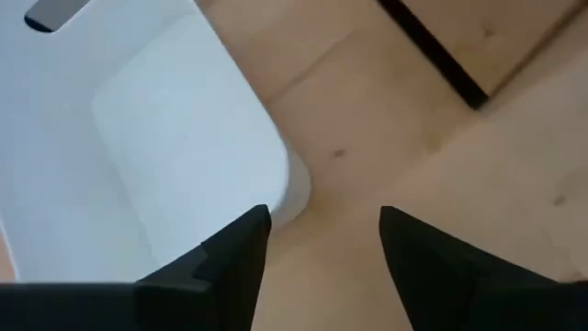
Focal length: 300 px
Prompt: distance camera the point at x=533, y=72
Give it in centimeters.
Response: ~16.3cm

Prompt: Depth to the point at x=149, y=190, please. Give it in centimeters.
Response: ~21.5cm

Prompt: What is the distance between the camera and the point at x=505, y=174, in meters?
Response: ~0.161m

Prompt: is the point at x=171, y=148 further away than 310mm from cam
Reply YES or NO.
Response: NO

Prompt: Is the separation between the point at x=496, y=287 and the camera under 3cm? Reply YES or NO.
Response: NO

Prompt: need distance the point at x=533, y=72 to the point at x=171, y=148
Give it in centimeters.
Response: ~23.2cm

